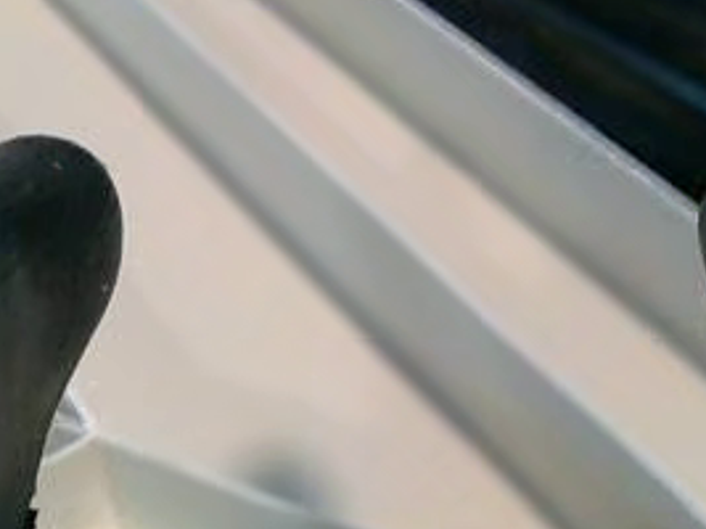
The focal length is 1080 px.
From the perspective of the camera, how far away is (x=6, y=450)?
3.12 inches

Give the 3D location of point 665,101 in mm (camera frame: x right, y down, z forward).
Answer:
(77, -40, 264)

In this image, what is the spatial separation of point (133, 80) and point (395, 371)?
9.9 centimetres

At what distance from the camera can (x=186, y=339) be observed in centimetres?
21.0

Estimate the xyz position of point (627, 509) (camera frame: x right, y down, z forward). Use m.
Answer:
(0.043, 0.038, 0.177)

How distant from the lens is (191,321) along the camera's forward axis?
0.697 feet

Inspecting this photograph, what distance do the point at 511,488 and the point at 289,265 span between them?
61 millimetres

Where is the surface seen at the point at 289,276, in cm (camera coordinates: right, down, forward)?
(-1.3, 0.2, 21.6)

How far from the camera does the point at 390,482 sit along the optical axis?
0.19 m

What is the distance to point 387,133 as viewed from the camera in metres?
0.24

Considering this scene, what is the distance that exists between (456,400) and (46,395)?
0.12 m

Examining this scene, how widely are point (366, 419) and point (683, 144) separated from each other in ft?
0.36

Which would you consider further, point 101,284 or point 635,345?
point 635,345

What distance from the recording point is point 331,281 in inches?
8.48

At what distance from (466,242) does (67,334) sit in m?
0.14

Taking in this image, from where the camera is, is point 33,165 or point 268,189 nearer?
point 33,165

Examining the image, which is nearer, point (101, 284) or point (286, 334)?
point (101, 284)

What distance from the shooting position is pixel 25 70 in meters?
0.26

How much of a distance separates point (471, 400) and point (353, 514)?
3.0cm

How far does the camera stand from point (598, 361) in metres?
0.20

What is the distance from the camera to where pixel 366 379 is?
0.20m
